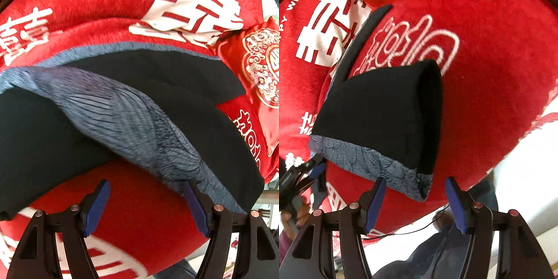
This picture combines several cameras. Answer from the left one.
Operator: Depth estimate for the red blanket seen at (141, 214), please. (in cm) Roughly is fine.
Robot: 12 cm
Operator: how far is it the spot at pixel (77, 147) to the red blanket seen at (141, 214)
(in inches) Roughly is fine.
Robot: 4 in
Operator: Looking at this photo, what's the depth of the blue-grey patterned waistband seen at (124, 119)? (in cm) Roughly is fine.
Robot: 11 cm
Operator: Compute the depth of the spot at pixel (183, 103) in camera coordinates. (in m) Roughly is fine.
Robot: 0.14 m
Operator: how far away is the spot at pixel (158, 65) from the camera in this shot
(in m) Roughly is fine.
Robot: 0.19 m
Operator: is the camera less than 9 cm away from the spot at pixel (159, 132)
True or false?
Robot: false
